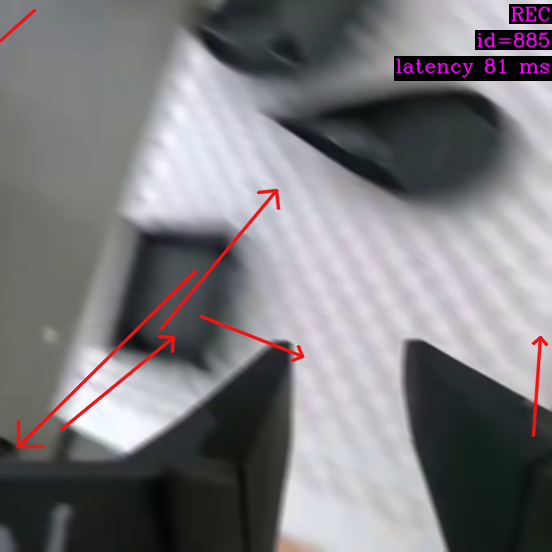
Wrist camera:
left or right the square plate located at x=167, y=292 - left
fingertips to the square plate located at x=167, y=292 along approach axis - 10.0 centimetres
